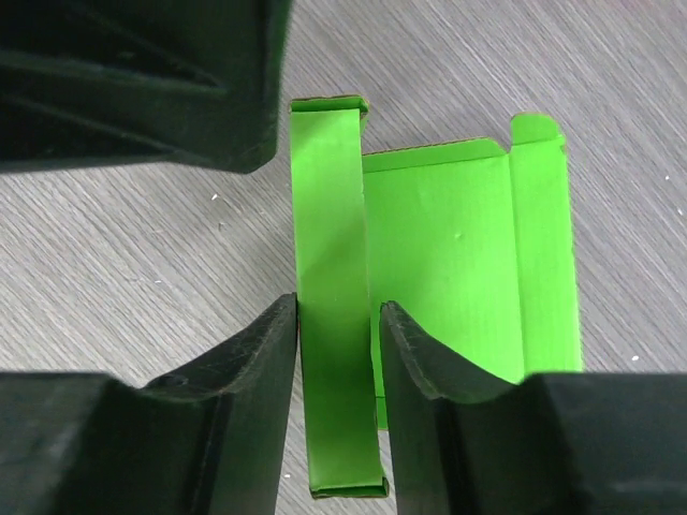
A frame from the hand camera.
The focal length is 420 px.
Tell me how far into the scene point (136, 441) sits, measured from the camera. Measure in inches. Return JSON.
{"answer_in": 1.7}
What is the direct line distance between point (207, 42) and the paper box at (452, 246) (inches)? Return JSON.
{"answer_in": 6.9}
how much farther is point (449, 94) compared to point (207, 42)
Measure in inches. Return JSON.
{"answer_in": 6.6}
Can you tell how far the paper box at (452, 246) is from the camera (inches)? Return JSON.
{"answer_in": 8.5}
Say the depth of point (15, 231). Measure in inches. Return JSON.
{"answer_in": 7.7}
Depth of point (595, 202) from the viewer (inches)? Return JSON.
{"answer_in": 9.4}
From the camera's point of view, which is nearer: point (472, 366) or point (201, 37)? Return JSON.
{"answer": "point (201, 37)"}
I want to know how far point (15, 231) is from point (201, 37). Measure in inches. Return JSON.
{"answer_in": 7.6}
